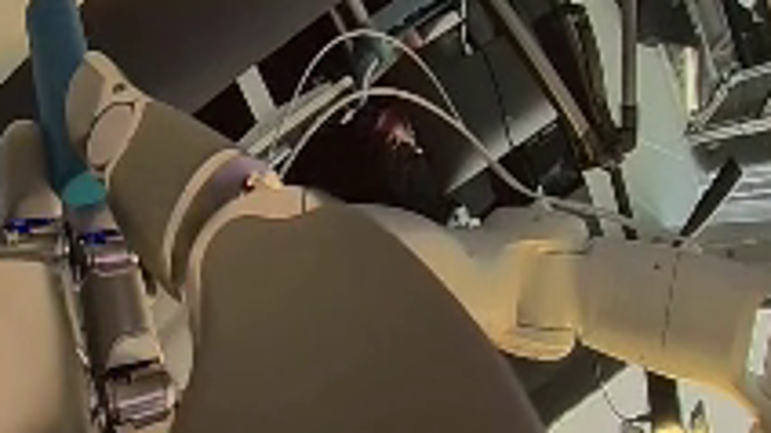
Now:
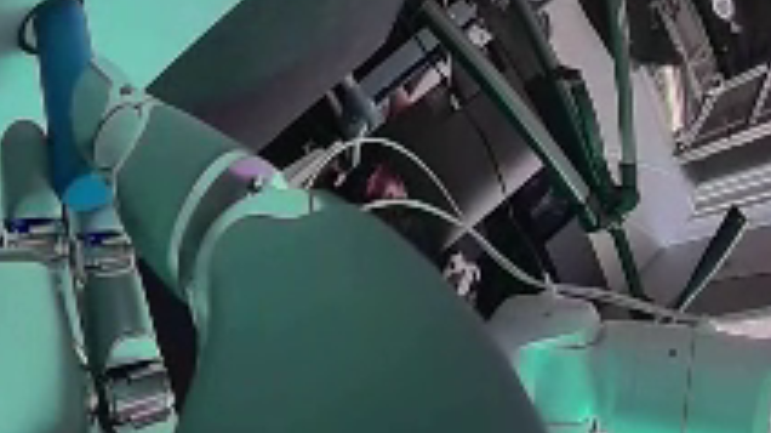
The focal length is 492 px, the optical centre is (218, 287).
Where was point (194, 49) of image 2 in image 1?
out of view
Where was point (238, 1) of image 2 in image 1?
out of view
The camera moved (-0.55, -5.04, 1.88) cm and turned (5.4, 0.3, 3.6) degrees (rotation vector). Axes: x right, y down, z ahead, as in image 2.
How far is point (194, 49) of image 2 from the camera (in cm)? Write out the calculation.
In image 1: out of view, so can't triangulate
Estimated depth ~ 24.3 cm
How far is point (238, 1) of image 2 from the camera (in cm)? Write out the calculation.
In image 1: out of view, so can't triangulate
Estimated depth ~ 23.0 cm
